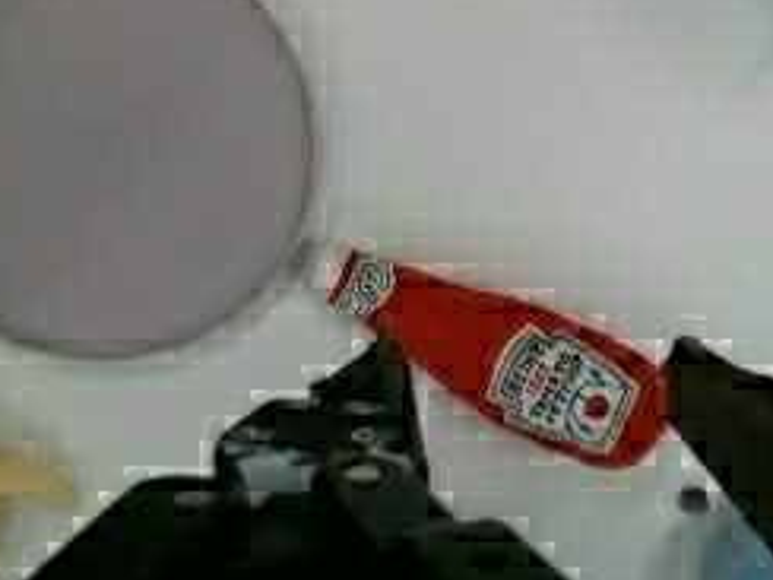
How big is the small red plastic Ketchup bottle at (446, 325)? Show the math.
Physical size ≈ 21.2 cm
Opposite edges: (315, 260), (661, 433)
Apparent size = √((661 - 315)² + (433 - 260)²) = 387 px
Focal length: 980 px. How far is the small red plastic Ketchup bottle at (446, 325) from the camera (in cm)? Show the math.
Distance = focal length · physical size / apparent size = 980 · 21.2 / 387 = 53.7 cm
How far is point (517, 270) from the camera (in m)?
0.58
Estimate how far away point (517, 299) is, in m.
0.58
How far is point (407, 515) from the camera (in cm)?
9.9
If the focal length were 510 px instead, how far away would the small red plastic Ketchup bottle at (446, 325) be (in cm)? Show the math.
Distance = focal length · physical size / apparent size = 510 · 21.2 / 387 = 27.9 cm
